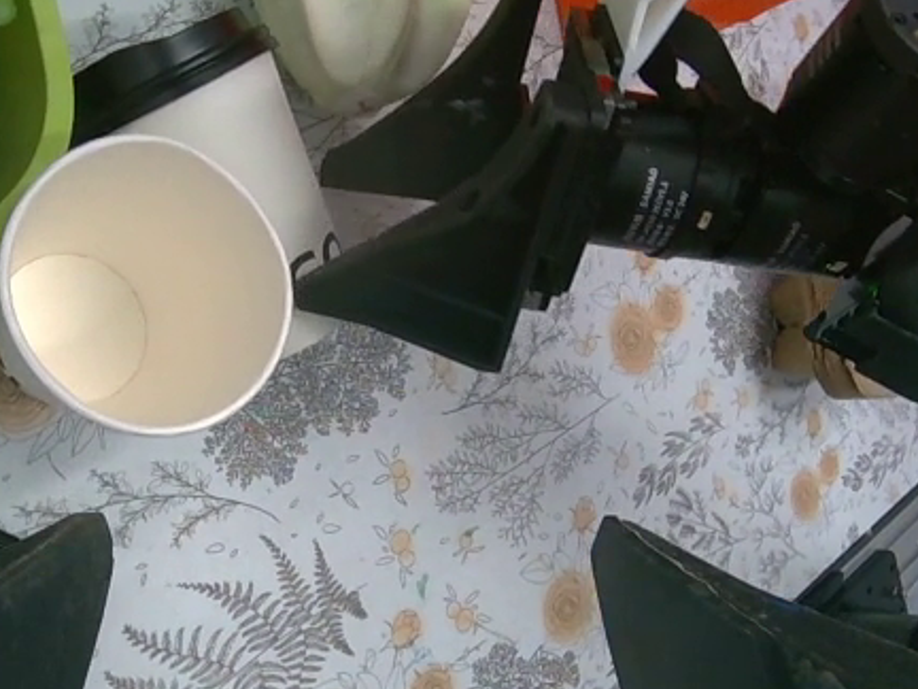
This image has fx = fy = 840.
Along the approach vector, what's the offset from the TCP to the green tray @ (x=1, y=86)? 7 in.
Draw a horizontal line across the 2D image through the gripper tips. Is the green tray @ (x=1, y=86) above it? Yes.
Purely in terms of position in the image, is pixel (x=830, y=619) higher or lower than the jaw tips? Lower.
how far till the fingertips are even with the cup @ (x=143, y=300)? 7 in.
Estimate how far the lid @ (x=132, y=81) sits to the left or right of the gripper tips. Left: 3 in.
